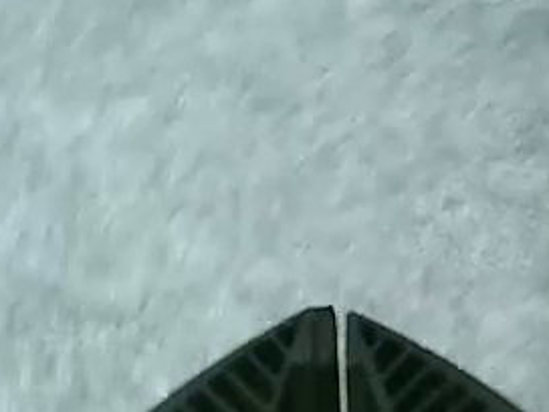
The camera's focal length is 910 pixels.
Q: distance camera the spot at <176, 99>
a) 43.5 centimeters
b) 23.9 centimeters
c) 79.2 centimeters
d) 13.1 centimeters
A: b)
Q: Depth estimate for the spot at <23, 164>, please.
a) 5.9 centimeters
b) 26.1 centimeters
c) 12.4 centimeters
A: b)
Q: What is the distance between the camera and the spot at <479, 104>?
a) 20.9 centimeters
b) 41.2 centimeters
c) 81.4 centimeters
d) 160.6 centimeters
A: a)
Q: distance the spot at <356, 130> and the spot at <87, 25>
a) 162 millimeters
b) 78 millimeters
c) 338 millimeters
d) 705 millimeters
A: b)
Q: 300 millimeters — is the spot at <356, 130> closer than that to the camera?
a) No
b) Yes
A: b)
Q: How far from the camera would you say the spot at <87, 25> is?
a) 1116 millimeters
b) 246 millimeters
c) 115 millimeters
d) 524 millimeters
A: b)
